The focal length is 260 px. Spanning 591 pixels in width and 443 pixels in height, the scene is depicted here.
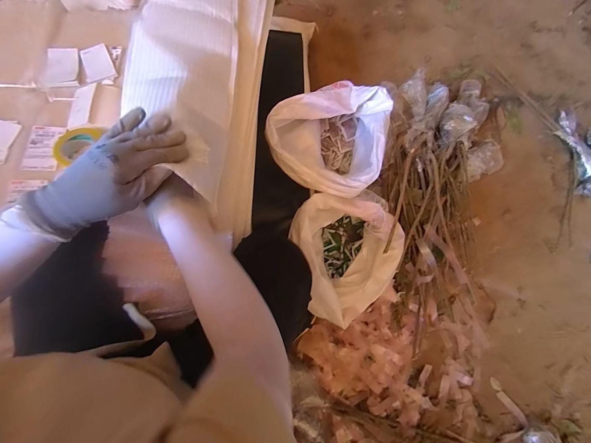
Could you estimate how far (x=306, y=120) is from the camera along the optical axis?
69.7 centimetres

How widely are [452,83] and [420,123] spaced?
44.1 centimetres

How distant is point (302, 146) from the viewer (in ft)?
2.290

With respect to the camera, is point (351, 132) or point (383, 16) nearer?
point (351, 132)

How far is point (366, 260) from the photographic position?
0.666 m

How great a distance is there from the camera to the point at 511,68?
1.089 m

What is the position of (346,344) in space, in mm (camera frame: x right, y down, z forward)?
(141, 343, 727)

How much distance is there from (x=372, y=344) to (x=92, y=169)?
732 mm

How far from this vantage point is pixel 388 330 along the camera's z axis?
2.370 feet

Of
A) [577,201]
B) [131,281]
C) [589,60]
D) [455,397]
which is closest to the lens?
[131,281]

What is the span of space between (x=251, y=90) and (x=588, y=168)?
1184 millimetres

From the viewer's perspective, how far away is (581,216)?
2.934 feet

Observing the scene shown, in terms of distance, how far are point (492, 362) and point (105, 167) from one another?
98.2cm

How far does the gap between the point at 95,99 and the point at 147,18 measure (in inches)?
13.96

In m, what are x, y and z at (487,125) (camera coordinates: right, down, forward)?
(0.708, -0.354, 0.964)

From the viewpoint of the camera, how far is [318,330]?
2.415 ft

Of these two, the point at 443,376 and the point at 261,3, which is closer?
the point at 261,3

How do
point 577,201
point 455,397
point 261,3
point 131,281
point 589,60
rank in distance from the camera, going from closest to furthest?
point 131,281, point 261,3, point 455,397, point 577,201, point 589,60

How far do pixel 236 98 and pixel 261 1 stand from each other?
1.039 ft

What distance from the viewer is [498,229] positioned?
0.891 meters

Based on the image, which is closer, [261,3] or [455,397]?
[261,3]

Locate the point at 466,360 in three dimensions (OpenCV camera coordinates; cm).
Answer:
(48.7, 39.7, 74.5)

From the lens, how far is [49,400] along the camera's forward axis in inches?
7.54
